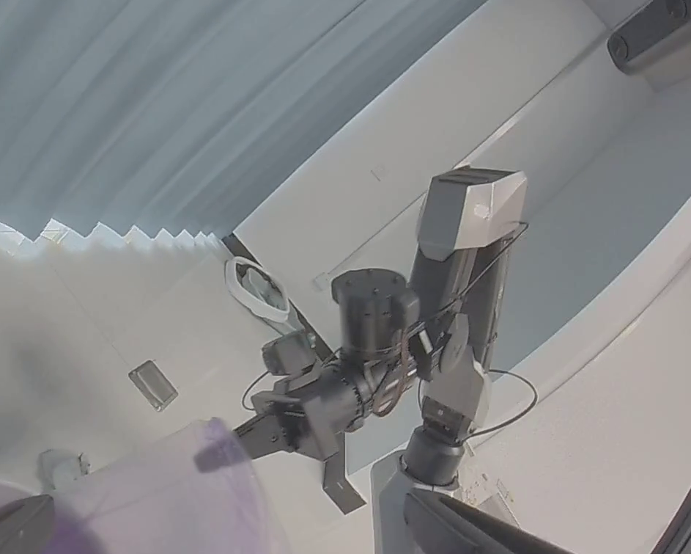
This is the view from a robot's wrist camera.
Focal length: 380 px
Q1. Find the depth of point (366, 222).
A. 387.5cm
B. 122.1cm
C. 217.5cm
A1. C. 217.5cm

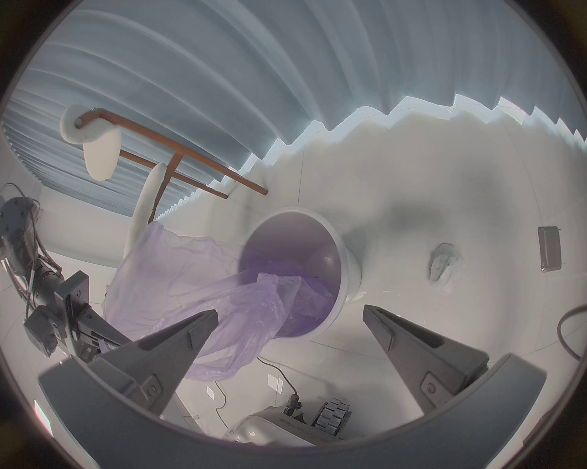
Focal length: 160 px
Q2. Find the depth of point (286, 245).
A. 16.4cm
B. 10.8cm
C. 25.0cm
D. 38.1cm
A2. D. 38.1cm

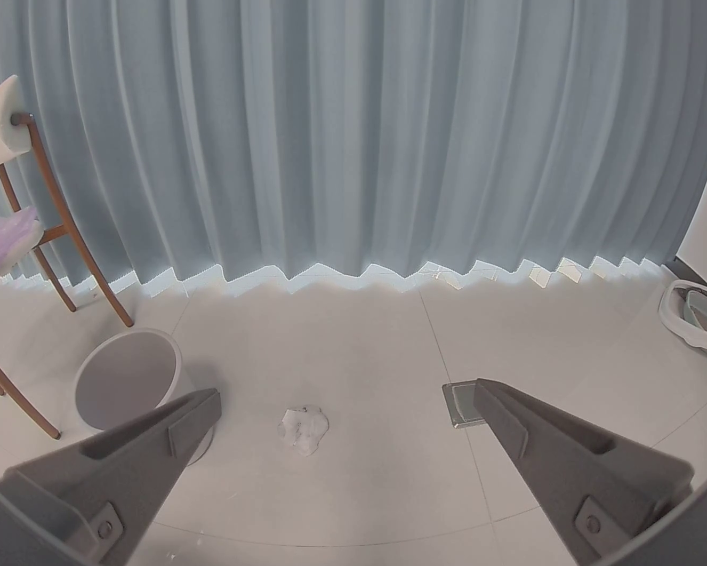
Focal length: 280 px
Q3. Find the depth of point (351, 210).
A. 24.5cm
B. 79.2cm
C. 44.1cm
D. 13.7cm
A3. B. 79.2cm

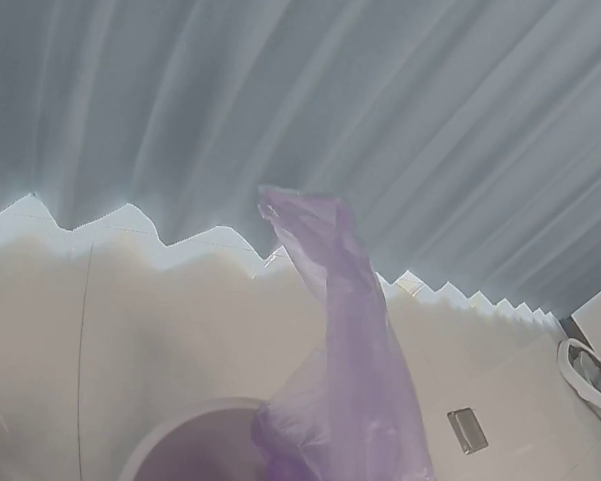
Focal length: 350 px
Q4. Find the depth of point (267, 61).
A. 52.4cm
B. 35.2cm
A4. A. 52.4cm

